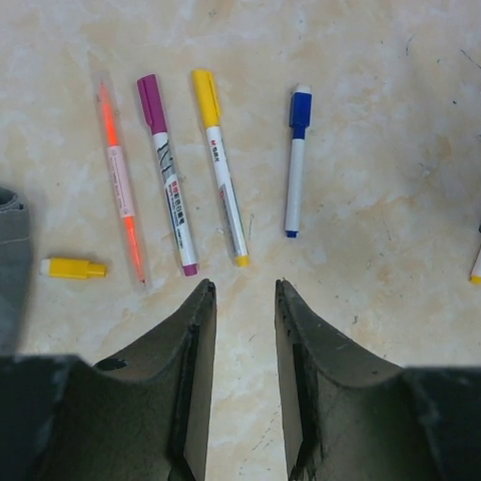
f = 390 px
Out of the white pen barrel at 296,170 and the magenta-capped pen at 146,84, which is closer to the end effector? the white pen barrel
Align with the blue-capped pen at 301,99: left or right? right
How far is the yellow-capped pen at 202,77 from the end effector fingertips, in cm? roughly 18.2 cm
